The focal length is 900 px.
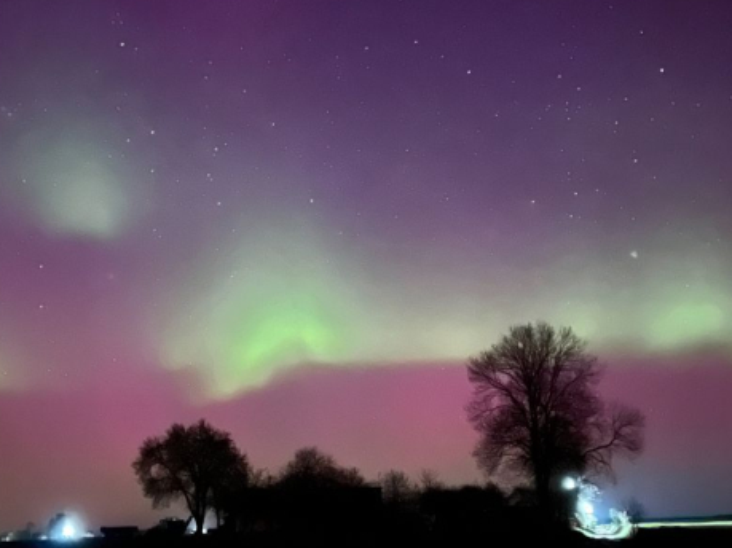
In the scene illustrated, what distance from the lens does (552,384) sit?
5931 centimetres

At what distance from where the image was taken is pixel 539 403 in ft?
194

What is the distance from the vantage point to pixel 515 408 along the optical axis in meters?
59.3

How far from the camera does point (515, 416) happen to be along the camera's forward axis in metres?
59.1

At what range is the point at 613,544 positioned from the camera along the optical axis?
51471mm

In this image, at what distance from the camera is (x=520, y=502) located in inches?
2407

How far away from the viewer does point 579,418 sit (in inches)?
2306

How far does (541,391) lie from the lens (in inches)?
2335

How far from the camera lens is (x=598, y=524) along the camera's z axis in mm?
69662
